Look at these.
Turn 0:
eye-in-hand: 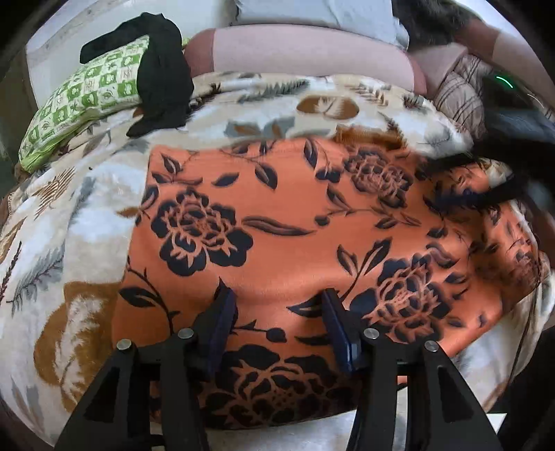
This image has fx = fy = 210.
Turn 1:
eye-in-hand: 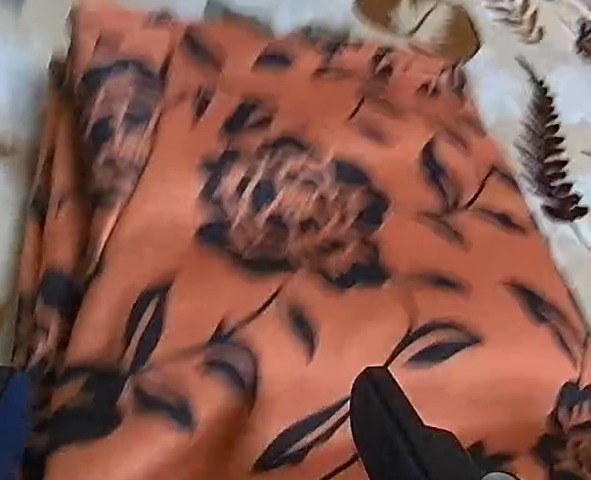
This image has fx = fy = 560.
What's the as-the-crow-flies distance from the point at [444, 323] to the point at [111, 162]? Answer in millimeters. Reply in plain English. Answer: Straight-line distance, the point at [444, 323] to the point at [111, 162]: 128 mm.
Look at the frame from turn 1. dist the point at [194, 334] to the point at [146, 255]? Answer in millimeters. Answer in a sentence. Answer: In the real scene, the point at [194, 334] and the point at [146, 255] are separated by 28 mm, point to point.
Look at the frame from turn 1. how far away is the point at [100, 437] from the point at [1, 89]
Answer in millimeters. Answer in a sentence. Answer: A straight line from the point at [1, 89] to the point at [100, 437] would be 188 mm long.
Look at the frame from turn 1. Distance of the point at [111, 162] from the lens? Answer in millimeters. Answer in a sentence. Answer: From the lens, the point at [111, 162] is about 176 mm away.
